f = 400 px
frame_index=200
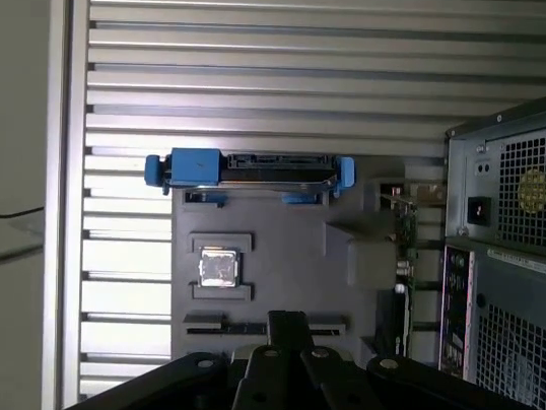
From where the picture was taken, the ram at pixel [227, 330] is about 35.9 cm away.
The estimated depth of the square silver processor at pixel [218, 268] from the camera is 35.9 cm.
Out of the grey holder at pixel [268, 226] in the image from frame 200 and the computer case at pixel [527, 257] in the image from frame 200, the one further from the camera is the grey holder.
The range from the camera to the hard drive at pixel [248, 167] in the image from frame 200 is 22.5 cm.
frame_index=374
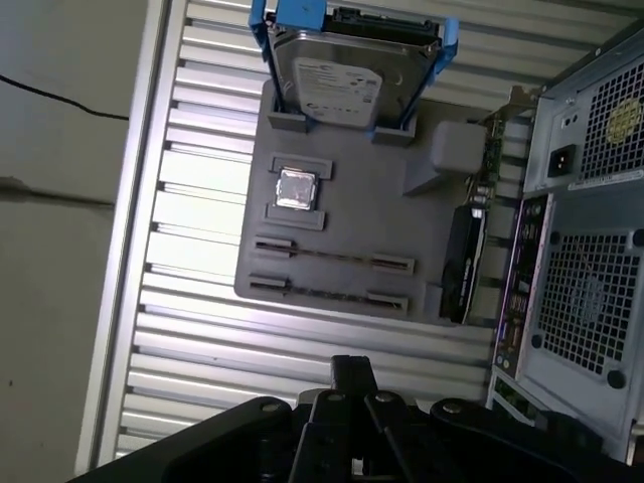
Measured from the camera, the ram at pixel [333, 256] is 36.8 cm away.
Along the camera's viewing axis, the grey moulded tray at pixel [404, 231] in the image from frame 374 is 37.0 cm out.
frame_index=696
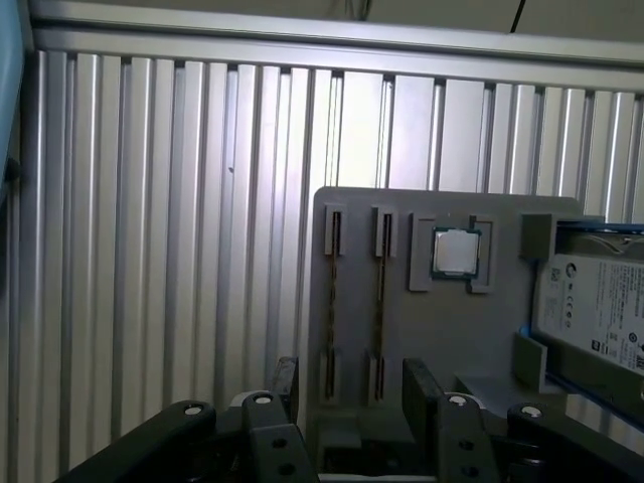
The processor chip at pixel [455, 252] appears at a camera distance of 29.1 cm.
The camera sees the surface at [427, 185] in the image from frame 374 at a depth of 29.8 cm.
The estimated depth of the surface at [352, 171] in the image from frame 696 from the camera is 30.4 cm.
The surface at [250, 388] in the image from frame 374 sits 38.0 cm from the camera.
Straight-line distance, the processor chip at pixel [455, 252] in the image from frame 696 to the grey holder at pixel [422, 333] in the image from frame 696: 6.7 cm.
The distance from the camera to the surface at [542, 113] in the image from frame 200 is 25.5 cm.
